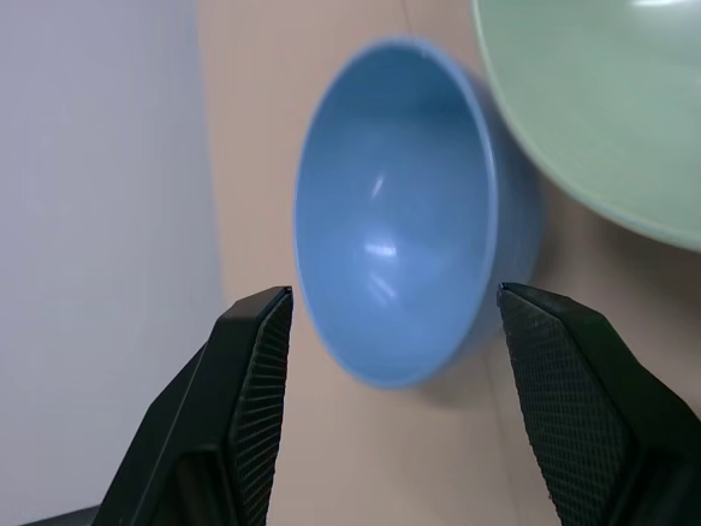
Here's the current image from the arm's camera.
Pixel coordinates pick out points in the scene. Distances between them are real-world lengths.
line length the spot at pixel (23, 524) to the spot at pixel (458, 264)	65 cm
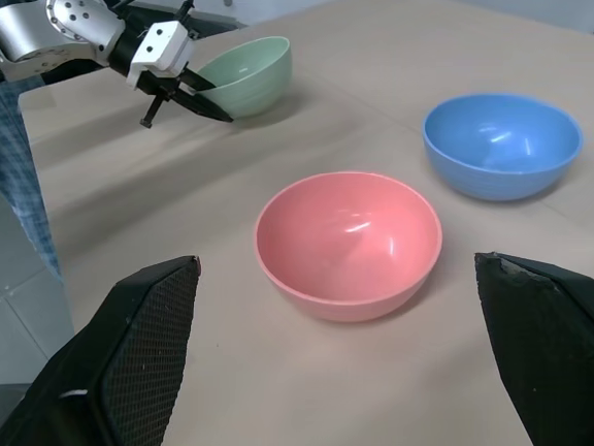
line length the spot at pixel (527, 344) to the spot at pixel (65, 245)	40 cm
